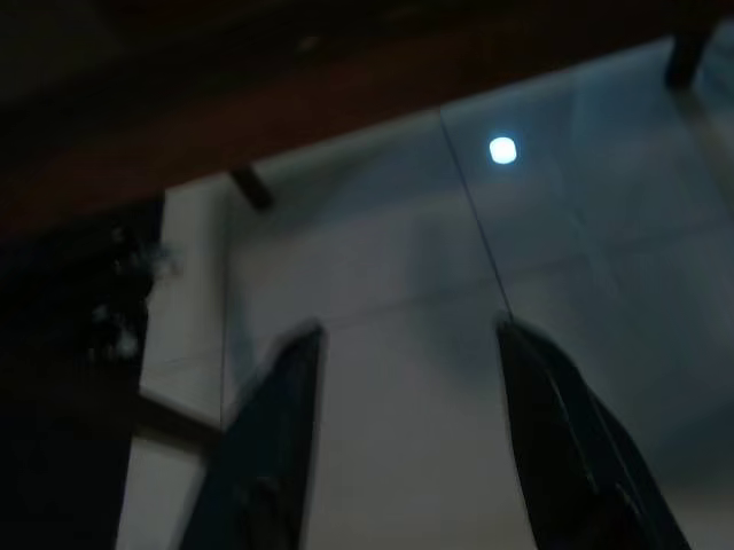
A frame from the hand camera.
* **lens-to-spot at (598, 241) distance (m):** 0.85
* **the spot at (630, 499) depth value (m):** 0.06
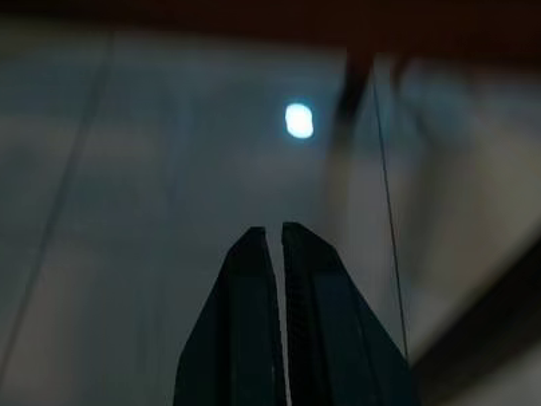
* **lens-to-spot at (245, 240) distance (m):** 0.10
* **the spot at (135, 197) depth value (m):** 0.90
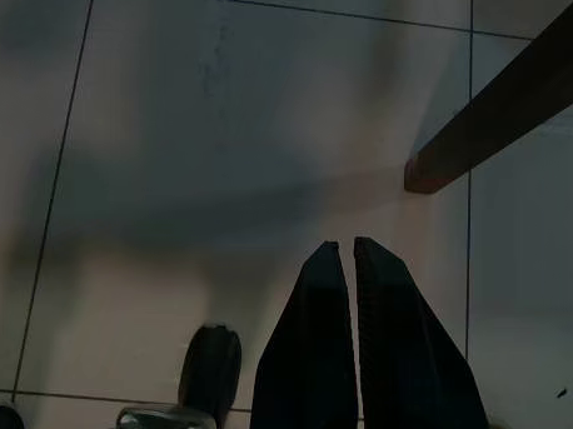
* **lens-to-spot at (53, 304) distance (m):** 0.64
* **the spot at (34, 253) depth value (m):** 0.65
